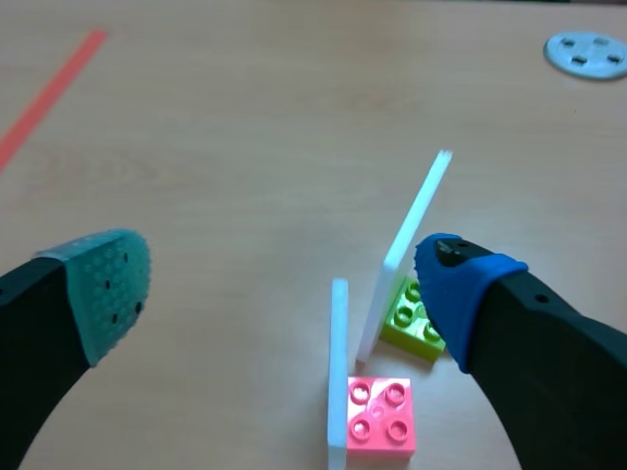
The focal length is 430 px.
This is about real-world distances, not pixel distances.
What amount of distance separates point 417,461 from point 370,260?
0.378 ft

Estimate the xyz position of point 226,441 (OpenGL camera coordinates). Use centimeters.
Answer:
(-4.2, -10.1, -20.8)

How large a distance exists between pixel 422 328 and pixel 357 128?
182 millimetres

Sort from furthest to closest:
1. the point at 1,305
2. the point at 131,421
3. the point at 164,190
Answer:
the point at 164,190 → the point at 131,421 → the point at 1,305

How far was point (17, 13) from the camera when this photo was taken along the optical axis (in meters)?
0.457

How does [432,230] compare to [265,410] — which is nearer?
[265,410]

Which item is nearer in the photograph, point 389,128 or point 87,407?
point 87,407

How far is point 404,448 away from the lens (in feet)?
0.596

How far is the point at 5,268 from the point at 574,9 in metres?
0.565

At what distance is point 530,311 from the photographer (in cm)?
8.0

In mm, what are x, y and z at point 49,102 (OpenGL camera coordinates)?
(-226, 114, -367)

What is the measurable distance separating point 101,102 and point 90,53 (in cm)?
8.2

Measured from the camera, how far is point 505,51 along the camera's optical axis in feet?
1.302

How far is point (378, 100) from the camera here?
0.359m

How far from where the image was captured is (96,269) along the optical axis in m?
0.103

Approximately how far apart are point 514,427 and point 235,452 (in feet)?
0.514

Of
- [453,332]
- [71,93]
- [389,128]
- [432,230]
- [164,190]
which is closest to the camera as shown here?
[453,332]

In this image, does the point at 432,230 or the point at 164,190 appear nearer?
the point at 432,230

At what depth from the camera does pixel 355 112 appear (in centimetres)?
35.0

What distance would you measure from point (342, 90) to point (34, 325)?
0.326 meters

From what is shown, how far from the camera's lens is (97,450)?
20.7 centimetres

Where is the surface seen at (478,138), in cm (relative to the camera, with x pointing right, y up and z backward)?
(12.9, 7.5, -32.9)

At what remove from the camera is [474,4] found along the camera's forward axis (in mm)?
449
